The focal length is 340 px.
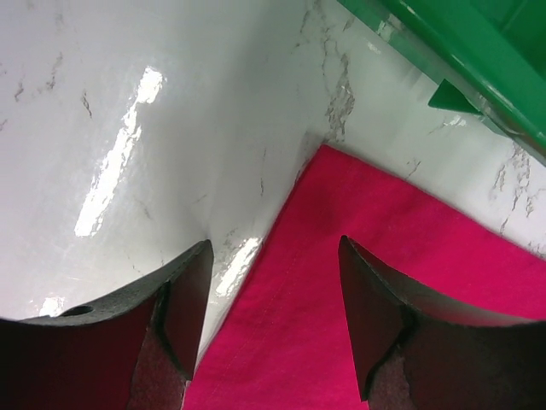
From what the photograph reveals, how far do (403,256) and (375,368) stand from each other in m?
0.089

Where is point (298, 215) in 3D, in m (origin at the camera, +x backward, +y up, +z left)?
(-0.153, -0.004, -0.009)

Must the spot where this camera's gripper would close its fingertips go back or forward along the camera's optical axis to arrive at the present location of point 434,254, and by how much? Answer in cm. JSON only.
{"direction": "forward", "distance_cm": 2.7}

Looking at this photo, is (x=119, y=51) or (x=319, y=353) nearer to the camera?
(x=119, y=51)

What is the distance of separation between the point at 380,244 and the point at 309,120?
0.073m

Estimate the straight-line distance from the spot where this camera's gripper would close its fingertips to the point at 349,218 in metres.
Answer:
0.039

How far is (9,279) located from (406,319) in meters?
0.157

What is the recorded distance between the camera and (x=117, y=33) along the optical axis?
0.114 meters

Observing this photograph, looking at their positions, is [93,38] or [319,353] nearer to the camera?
[93,38]

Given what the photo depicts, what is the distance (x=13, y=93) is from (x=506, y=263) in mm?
246

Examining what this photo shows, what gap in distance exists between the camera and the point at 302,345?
184 mm

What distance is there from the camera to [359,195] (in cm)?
15.4

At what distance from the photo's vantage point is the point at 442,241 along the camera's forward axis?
6.85 inches

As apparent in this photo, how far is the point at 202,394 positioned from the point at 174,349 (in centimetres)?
10.9

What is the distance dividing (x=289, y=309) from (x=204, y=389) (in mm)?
67

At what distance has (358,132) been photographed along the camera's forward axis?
0.145 m

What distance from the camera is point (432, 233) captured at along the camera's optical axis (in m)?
0.171

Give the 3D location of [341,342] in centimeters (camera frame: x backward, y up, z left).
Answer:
(-18.9, -7.7, -3.6)

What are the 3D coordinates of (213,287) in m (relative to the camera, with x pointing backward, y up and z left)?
(-0.160, -0.039, 0.031)

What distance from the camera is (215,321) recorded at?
0.552 feet

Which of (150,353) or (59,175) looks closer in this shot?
(150,353)

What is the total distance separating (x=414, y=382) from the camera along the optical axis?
69 mm

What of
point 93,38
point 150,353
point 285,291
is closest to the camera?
point 150,353

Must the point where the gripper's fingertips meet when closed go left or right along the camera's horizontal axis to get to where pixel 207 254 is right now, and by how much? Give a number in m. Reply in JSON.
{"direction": "left", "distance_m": 0.028}

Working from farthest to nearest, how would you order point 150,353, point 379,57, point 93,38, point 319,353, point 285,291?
1. point 319,353
2. point 285,291
3. point 379,57
4. point 93,38
5. point 150,353

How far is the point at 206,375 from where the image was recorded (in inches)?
7.05

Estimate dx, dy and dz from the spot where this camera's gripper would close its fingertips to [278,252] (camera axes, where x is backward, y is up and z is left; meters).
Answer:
(-0.009, -0.003, -0.002)
